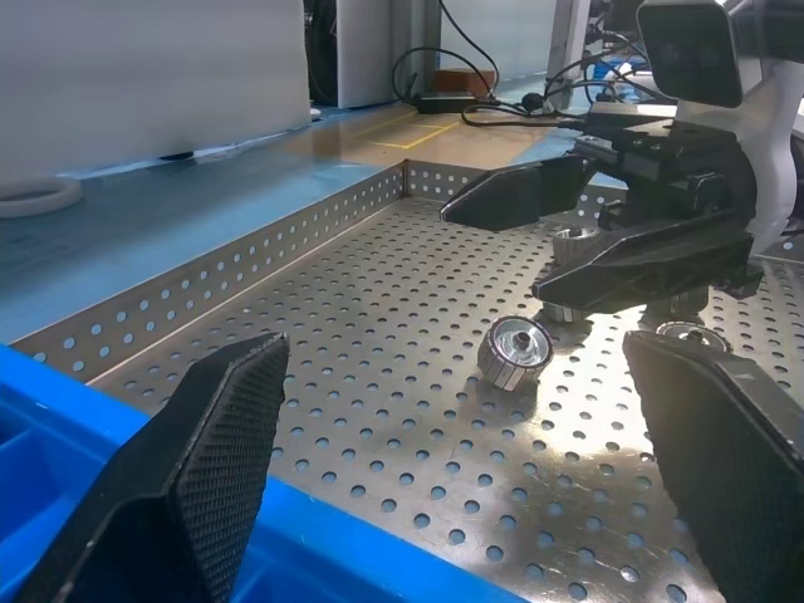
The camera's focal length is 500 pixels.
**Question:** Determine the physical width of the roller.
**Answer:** 34 millimeters, roughly.

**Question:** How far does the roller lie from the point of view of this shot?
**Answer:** Close to 255 millimeters.

